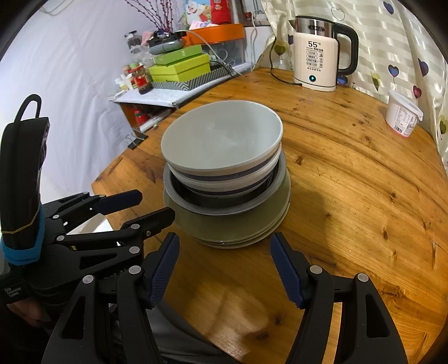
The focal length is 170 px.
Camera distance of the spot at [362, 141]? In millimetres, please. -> 244 mm
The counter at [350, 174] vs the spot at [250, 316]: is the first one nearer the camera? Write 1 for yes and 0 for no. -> 0
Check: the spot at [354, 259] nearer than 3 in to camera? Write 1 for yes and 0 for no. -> 0
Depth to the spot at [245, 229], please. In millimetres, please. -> 158 mm
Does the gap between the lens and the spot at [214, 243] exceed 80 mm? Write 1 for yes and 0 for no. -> 1
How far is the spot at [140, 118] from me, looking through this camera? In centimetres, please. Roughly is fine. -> 93 cm
